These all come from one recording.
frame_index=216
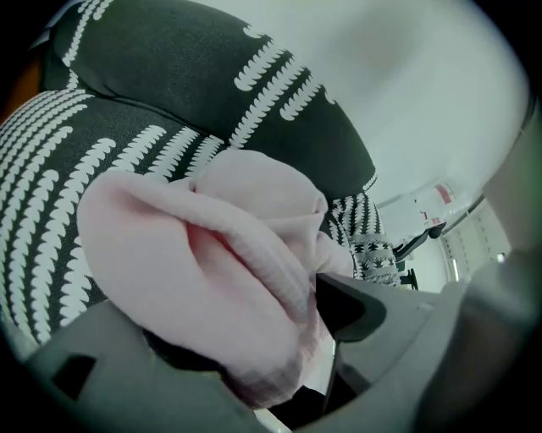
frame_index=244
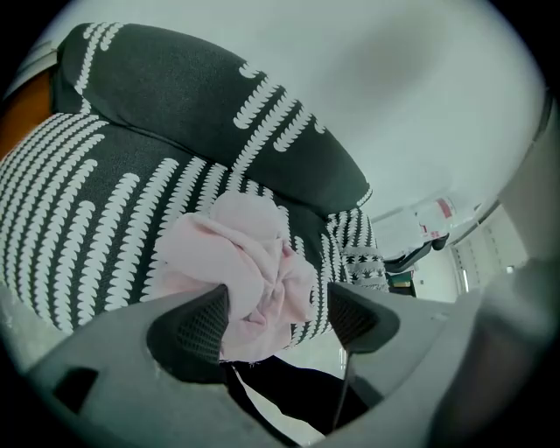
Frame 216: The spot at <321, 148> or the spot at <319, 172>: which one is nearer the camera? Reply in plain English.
The spot at <321, 148> is nearer.

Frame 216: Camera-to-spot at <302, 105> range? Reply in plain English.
27.4 centimeters, roughly.

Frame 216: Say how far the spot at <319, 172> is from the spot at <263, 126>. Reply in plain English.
About 26.0 centimeters apart.

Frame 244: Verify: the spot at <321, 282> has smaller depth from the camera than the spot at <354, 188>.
Yes.

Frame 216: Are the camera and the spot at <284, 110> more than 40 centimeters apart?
No.

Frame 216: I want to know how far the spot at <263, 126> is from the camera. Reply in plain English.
Close to 30.7 centimeters.

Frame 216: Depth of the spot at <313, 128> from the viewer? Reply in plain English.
It's 32.8 centimeters away.

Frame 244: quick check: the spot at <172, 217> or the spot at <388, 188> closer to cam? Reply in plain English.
The spot at <172, 217>, by the look of it.

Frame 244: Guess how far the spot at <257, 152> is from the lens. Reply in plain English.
38.1 centimeters or so.

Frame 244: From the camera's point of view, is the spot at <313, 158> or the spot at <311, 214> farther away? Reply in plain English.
The spot at <311, 214> lies farther out.

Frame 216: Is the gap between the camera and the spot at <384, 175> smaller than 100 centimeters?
Yes.

